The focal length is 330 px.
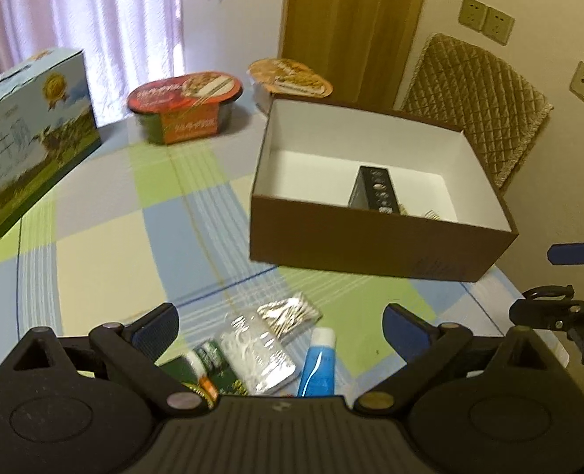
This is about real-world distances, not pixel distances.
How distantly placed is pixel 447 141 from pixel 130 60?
1.28 meters

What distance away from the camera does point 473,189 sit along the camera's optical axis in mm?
470

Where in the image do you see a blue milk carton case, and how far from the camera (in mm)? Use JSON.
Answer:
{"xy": [23, 141], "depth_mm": 359}

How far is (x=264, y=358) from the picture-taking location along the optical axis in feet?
1.03

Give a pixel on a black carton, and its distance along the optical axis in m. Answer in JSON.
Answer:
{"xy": [375, 189], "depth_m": 0.421}

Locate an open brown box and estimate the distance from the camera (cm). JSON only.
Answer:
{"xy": [375, 247], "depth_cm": 38.3}

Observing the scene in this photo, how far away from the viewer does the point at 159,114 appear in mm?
480

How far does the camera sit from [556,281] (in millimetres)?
763

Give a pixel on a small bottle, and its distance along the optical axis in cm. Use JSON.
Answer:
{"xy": [318, 369], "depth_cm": 32.3}

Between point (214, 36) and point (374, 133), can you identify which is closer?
point (374, 133)

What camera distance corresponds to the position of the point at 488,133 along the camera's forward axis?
752 millimetres

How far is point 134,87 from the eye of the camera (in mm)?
1235

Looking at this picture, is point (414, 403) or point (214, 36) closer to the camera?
point (414, 403)

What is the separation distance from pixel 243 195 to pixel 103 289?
25.1 centimetres

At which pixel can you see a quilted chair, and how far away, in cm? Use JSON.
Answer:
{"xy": [481, 106], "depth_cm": 74.3}

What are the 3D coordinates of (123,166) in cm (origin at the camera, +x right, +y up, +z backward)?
(-29.3, 12.2, -51.0)

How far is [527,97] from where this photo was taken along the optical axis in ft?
2.02

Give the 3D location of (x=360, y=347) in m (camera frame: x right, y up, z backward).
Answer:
(0.081, -0.131, -0.366)

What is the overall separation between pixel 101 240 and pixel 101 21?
3.641 ft

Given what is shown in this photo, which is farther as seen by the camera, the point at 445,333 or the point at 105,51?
the point at 105,51

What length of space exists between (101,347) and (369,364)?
332 mm

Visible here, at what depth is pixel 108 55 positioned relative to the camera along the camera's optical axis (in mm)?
1056
